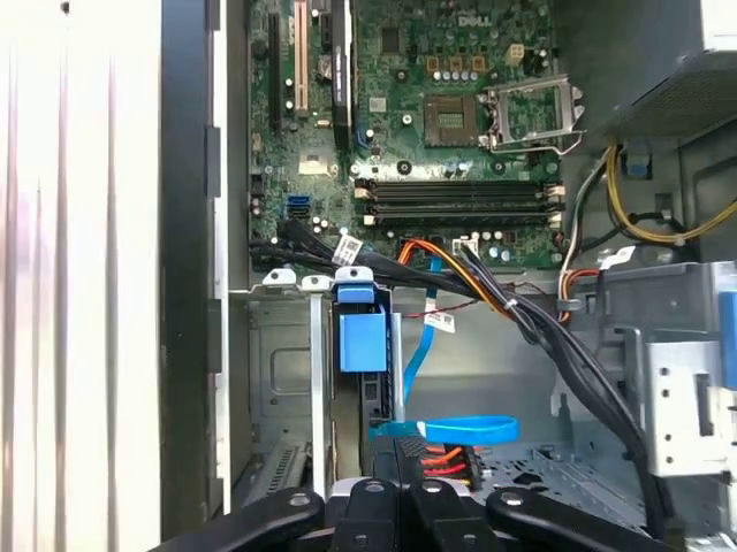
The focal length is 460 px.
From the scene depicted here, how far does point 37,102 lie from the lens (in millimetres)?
370

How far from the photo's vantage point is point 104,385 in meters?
0.355

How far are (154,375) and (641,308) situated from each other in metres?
0.346

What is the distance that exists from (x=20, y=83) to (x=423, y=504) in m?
0.451

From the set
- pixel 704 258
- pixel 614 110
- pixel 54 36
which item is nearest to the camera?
pixel 614 110

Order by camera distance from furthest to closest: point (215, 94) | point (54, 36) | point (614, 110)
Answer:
point (54, 36) → point (614, 110) → point (215, 94)

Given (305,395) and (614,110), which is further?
(305,395)

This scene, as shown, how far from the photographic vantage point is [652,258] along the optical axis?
1.144 ft

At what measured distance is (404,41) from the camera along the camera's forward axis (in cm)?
36.5

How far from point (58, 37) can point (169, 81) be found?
10.80 inches

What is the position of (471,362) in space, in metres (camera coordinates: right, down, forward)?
(0.085, 0.065, 0.368)

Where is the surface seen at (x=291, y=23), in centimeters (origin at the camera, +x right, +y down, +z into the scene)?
(-5.9, -20.6, 36.0)

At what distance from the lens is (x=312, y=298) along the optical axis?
0.695 ft

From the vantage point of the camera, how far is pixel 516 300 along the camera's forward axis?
302 mm

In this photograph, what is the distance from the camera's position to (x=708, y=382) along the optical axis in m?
0.209

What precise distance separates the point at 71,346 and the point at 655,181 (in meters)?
0.492

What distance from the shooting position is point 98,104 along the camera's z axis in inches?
14.60

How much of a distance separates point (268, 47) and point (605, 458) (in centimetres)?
39.4

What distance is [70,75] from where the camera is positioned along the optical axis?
0.372m

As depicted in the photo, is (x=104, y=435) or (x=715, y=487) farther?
(x=104, y=435)

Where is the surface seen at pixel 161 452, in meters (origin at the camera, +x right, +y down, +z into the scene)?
(-0.084, 0.070, 0.186)

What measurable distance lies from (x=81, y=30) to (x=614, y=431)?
0.489 m

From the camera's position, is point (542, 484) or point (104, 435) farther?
point (104, 435)
